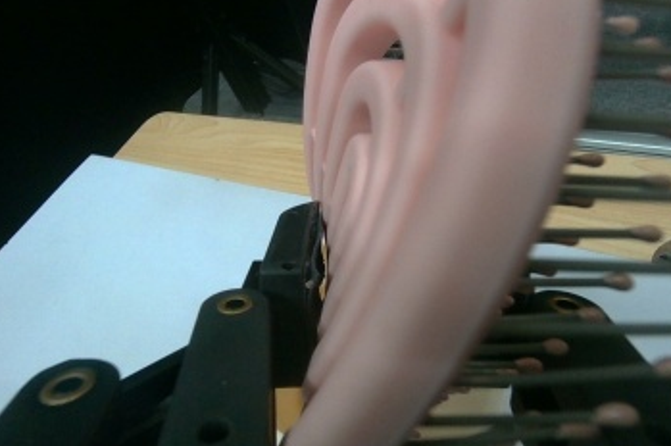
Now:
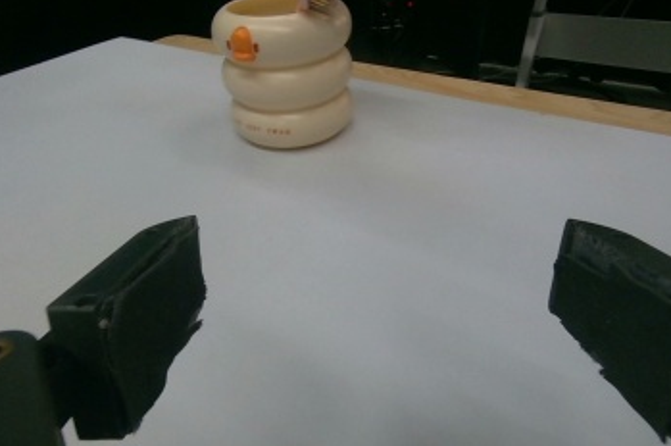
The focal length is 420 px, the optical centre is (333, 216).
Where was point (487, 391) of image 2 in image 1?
out of view
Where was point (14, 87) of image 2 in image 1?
out of view
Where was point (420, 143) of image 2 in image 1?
out of view
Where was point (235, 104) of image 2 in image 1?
out of view
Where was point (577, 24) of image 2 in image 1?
out of view
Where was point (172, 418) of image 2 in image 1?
out of view
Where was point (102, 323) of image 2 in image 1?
on the gripper
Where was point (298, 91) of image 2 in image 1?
out of view
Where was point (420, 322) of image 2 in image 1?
out of view
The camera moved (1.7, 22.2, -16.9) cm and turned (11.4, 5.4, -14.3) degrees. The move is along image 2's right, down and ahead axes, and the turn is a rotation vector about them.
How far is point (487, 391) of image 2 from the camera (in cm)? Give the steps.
Match in image 1: out of view, so can't triangulate
Estimated depth ~ 17.2 cm
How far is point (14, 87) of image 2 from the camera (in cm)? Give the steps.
Match in image 1: out of view, so can't triangulate
Estimated depth ~ 48.2 cm
